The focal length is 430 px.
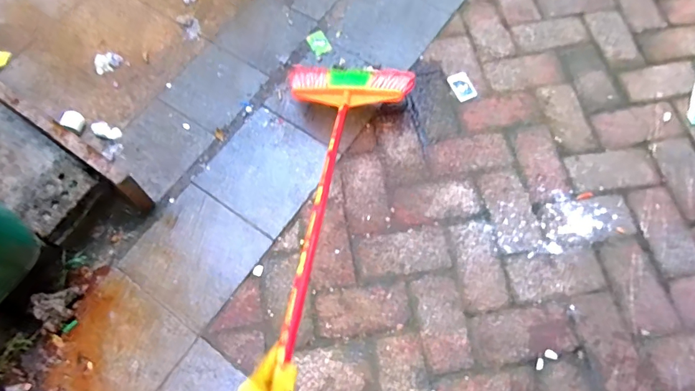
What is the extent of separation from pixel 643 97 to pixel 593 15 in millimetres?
316

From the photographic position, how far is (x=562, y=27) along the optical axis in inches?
52.76

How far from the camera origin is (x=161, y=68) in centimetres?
137.1

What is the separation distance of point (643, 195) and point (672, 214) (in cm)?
7.9

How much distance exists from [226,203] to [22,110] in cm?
56.2

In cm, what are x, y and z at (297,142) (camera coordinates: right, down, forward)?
(-14.3, -15.0, 123.1)

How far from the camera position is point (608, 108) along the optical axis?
3.998 ft

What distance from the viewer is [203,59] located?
4.535 ft

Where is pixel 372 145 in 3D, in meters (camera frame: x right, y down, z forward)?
(0.069, -0.141, 1.213)

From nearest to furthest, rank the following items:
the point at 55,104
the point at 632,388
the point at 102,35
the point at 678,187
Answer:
the point at 632,388 < the point at 678,187 < the point at 55,104 < the point at 102,35

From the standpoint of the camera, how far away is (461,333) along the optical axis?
1004 millimetres

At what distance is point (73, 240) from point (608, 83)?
1.520 metres

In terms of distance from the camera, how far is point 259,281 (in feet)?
3.548

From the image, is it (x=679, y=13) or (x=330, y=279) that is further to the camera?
(x=679, y=13)

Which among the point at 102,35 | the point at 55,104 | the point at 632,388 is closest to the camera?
the point at 632,388

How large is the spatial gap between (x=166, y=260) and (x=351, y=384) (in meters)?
0.558

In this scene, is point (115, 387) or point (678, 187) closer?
point (115, 387)

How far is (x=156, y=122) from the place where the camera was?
4.236 ft

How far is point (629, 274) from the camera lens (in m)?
1.033

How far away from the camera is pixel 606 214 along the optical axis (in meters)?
1.091

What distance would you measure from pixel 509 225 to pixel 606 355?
13.89 inches

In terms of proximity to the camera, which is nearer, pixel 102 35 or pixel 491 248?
pixel 491 248

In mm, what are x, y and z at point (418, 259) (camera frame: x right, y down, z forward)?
(178, 159, 1078)
